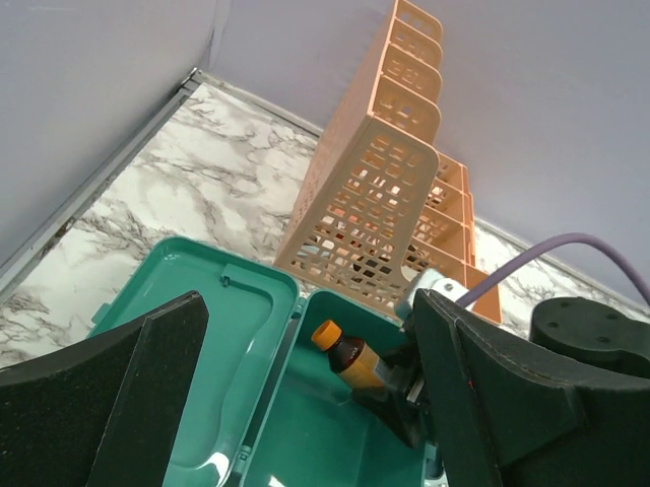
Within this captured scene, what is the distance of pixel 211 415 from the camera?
336 mm

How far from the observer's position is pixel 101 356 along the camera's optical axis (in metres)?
0.084

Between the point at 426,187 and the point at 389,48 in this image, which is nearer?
the point at 426,187

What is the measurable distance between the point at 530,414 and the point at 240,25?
0.745 meters

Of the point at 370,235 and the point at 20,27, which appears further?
the point at 370,235

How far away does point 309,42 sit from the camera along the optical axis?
660mm

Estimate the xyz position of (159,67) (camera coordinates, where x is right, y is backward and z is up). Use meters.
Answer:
(-0.246, -0.574, 0.264)

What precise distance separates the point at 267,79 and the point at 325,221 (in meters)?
0.393

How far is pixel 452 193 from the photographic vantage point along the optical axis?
70.0 centimetres

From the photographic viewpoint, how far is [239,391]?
0.349m

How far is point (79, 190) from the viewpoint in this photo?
51.2cm

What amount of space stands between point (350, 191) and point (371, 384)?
0.198 m

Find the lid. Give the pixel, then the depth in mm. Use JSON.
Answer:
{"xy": [217, 335], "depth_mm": 382}

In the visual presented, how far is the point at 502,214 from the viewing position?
0.831 meters

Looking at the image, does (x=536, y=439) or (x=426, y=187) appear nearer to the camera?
(x=536, y=439)

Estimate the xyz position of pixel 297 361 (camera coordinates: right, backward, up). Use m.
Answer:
(-0.039, -0.489, -0.139)

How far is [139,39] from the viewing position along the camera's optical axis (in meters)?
0.482

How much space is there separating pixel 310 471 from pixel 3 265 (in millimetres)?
400
